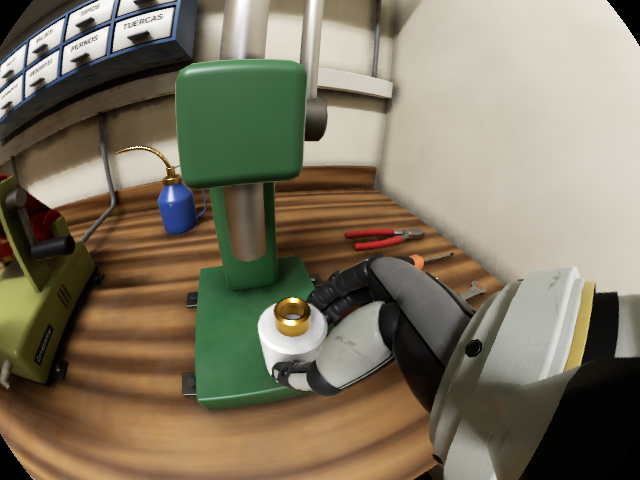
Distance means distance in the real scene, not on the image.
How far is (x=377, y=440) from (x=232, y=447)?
0.122 metres

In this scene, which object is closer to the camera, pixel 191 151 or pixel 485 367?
pixel 485 367

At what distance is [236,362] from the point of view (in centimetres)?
16.8

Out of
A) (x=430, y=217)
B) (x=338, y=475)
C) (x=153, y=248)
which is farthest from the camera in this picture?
(x=430, y=217)

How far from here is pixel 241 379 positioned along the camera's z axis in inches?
6.08

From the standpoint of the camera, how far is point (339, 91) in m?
0.520

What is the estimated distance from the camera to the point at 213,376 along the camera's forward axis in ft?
0.497

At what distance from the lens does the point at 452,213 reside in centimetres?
44.7

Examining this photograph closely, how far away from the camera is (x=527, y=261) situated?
0.280 metres

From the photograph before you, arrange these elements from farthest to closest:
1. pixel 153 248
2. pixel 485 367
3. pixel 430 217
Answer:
pixel 430 217 → pixel 153 248 → pixel 485 367

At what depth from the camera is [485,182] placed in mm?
350

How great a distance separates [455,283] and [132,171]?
2.515 feet

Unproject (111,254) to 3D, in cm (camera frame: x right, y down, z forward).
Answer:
(-41.3, 2.9, 31.1)

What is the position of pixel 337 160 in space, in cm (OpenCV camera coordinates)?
(5.1, -23.2, 63.0)

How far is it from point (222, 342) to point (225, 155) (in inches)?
6.77

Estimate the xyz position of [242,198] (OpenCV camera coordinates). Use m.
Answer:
(-0.042, -0.022, 0.116)

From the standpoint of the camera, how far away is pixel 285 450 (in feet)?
0.411

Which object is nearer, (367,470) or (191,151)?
(191,151)

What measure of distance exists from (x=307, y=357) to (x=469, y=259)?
1.320 ft

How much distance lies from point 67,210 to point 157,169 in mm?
358

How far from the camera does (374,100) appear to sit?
1.844ft

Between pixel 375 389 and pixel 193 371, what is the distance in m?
0.182

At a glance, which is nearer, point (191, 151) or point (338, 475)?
point (191, 151)
